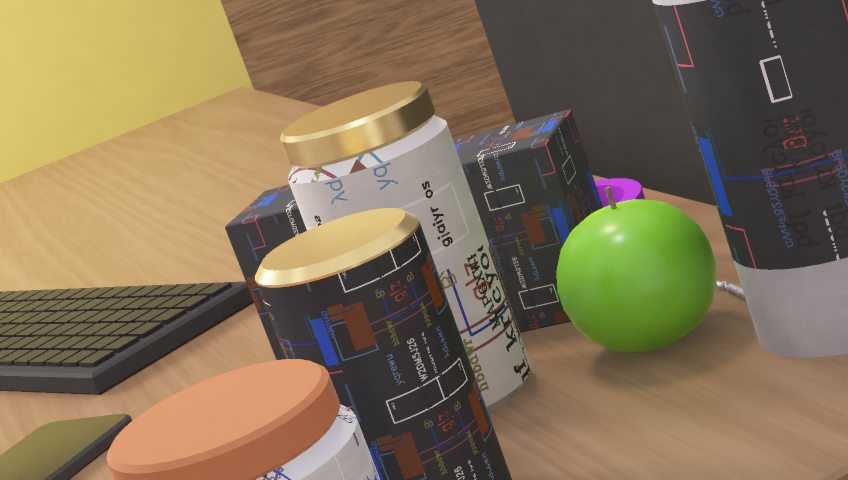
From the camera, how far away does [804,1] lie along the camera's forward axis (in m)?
0.677

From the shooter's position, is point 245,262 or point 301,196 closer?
point 301,196

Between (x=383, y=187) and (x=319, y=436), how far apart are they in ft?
0.654

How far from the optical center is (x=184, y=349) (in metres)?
1.059

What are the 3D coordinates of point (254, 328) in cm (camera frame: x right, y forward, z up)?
(-10.1, 105.0, -5.3)

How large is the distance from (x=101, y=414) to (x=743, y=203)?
1.408 ft

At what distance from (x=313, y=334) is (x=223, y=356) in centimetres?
37.7

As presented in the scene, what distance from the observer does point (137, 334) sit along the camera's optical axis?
1062 mm

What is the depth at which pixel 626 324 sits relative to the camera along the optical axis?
0.766 m

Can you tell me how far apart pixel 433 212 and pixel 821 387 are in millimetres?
180

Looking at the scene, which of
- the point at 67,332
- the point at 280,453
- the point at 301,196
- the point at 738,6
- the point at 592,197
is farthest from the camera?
the point at 67,332

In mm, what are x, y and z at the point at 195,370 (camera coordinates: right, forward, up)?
(-131, 1009, -75)

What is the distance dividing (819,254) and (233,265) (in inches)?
23.18

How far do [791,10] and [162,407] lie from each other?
28.1 centimetres

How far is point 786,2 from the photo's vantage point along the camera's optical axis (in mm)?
677

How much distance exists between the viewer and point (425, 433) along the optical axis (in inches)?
25.86

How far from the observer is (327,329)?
64.6 cm

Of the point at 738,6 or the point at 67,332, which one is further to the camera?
the point at 67,332

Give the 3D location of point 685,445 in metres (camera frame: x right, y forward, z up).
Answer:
(0.102, 0.686, -0.080)

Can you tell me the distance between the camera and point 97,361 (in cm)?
103.6

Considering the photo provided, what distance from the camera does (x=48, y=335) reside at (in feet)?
3.731

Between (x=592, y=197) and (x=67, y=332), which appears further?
(x=67, y=332)

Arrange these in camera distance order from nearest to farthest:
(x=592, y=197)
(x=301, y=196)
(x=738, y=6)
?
(x=738, y=6), (x=301, y=196), (x=592, y=197)
